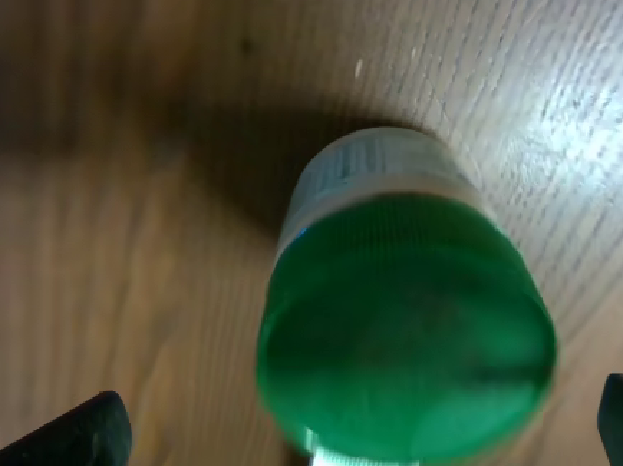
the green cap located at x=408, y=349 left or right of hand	right
